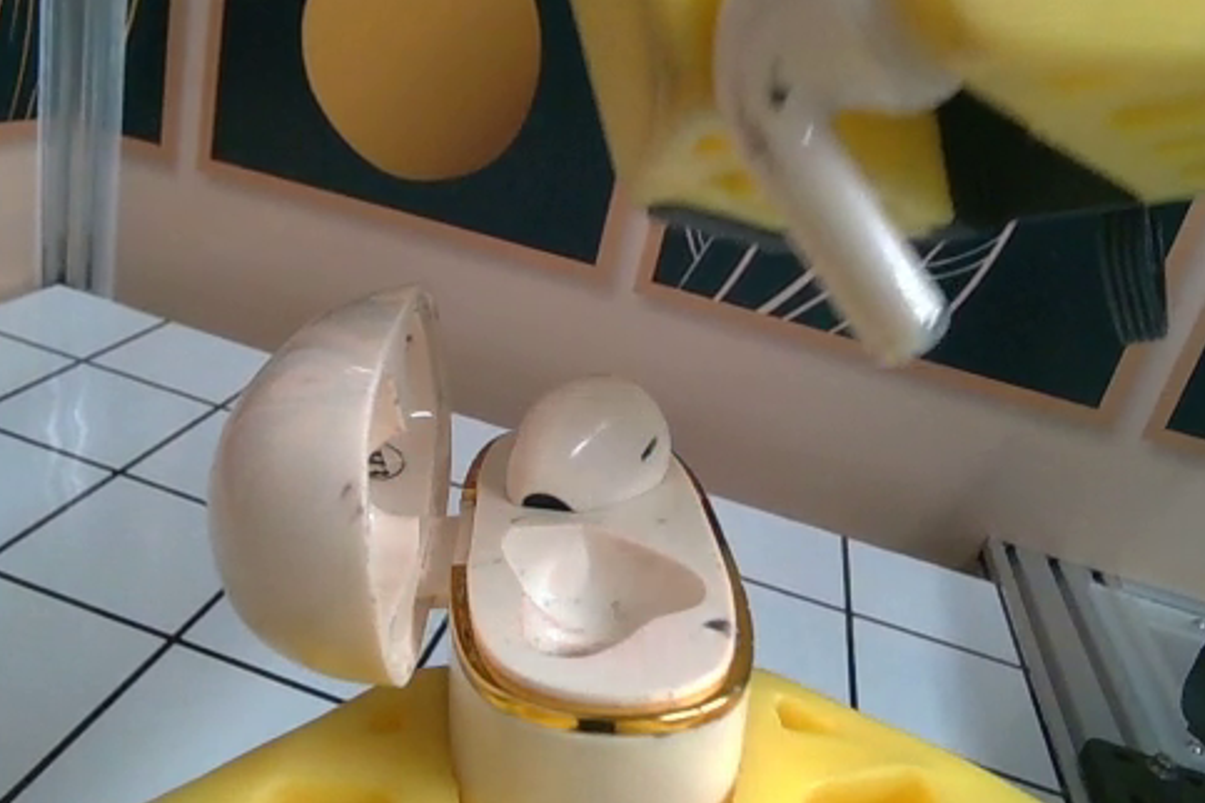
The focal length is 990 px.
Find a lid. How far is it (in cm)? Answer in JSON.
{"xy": [330, 470], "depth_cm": 6.8}
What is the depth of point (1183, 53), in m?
0.061
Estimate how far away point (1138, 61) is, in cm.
6.2
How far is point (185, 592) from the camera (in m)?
0.453
